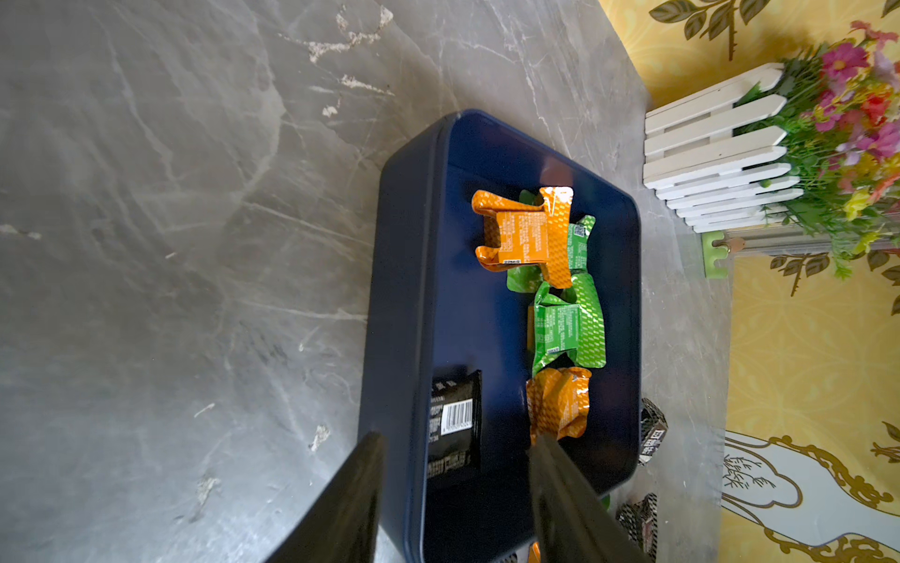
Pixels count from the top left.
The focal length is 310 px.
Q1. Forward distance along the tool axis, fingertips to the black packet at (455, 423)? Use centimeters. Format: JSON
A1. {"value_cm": 5.9}

